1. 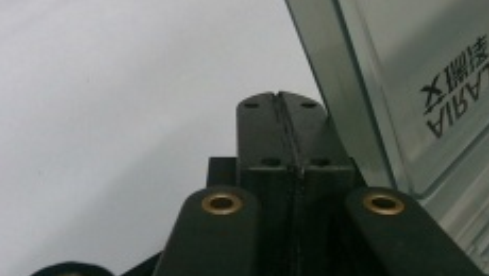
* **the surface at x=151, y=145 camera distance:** 15 centimeters
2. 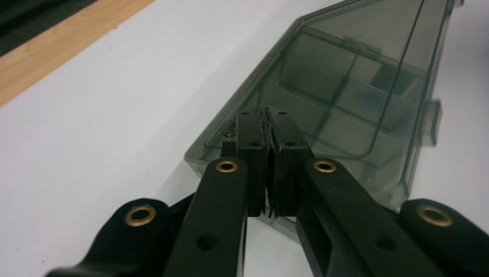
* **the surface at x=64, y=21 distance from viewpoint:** 35 centimeters
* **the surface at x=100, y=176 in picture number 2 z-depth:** 21 centimeters
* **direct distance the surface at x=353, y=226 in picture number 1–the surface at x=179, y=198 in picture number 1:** 8 centimeters
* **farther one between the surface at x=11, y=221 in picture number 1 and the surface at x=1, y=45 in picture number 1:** the surface at x=1, y=45 in picture number 1
